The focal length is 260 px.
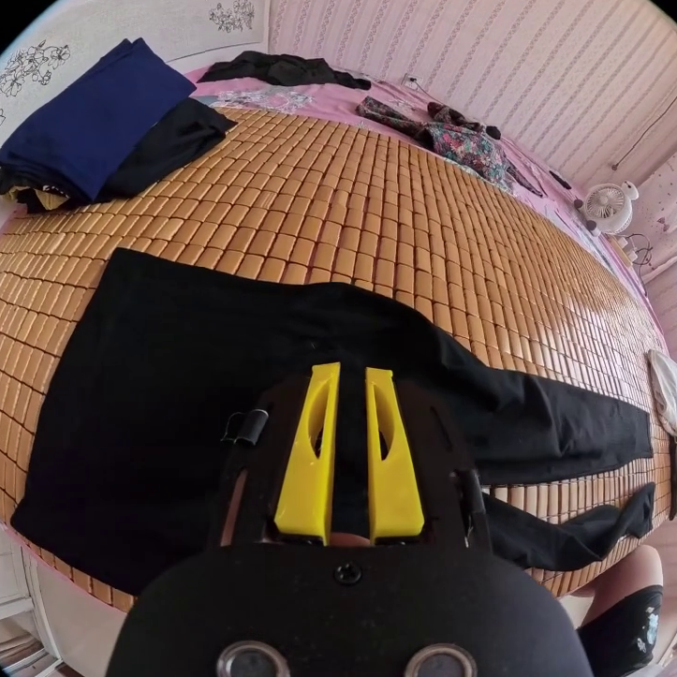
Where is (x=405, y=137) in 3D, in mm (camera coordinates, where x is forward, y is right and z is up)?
(536, 155, 503)

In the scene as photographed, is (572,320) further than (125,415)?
Yes

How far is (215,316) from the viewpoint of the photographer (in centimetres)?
21.9

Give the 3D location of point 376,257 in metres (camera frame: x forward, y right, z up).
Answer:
(0.303, 0.044, 0.096)

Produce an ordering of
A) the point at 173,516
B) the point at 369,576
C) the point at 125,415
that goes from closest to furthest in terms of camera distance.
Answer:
the point at 369,576
the point at 173,516
the point at 125,415

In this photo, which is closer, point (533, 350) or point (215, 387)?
point (215, 387)

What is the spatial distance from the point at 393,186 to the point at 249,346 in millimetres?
350

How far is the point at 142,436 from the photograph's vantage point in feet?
0.531

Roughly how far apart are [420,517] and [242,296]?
0.223 m

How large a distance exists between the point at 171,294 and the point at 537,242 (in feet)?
2.168

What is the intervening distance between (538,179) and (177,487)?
1.357m

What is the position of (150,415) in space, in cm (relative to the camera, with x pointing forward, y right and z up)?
(17.1, -14.8, -5.6)

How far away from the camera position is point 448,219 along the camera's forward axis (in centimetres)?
38.5

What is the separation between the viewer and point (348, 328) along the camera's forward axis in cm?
23.6

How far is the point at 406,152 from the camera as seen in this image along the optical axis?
1.592 ft

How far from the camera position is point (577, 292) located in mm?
429

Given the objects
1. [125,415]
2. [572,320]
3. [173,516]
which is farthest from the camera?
[572,320]

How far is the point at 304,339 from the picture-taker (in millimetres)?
224

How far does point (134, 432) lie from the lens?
16.2 cm

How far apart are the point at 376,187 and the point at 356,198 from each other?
0.057m

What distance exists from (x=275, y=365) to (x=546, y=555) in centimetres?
34.2

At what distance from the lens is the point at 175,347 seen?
0.199 metres
